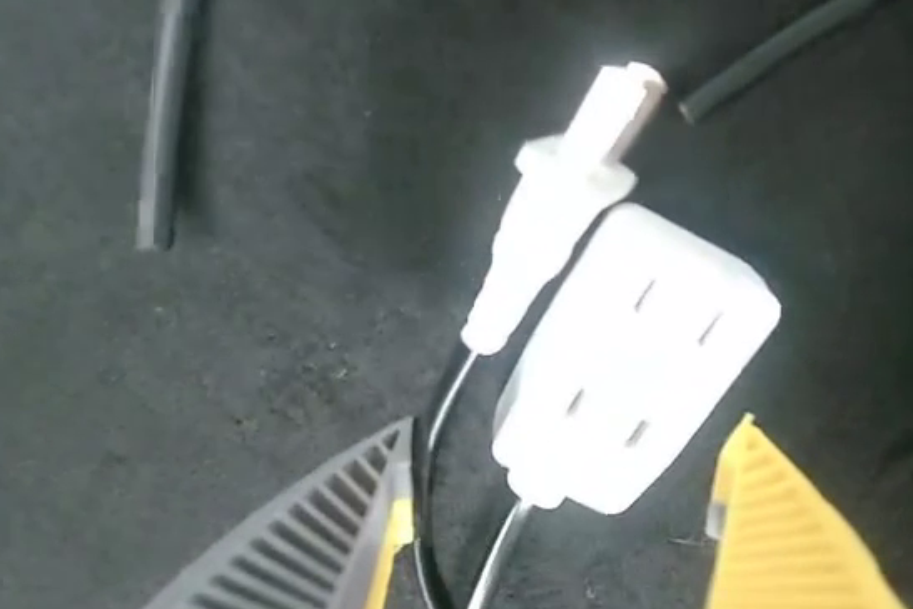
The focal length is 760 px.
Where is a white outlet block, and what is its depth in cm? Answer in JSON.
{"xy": [631, 357], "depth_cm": 11.9}
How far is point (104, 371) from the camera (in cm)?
14.4
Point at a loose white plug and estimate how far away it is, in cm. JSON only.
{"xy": [549, 227], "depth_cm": 11.9}
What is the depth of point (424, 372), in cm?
14.3
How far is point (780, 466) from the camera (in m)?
0.11
